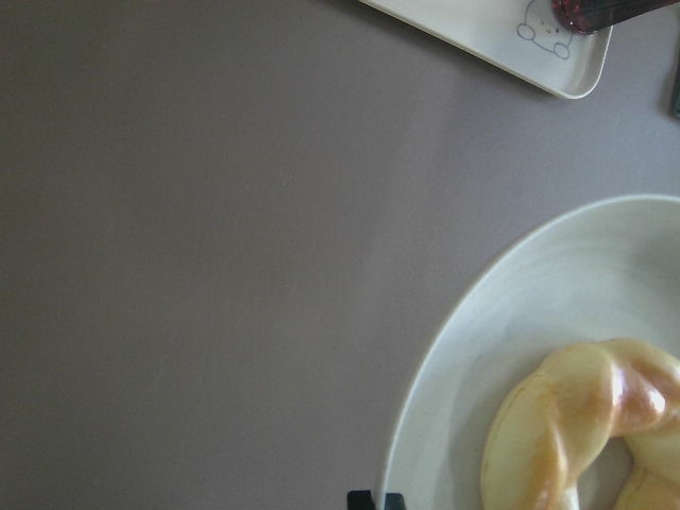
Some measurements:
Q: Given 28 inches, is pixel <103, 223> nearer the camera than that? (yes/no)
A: yes
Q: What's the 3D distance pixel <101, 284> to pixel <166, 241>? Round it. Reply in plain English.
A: As the crow flies, pixel <101, 284> to pixel <166, 241> is 2 inches.
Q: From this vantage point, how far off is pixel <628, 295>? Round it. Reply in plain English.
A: Pixel <628, 295> lies at roughly 8 inches from the camera.
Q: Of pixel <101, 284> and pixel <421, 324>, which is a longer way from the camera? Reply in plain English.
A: Ranking pixel <101, 284> and pixel <421, 324> by depth, the farther comes out as pixel <421, 324>.
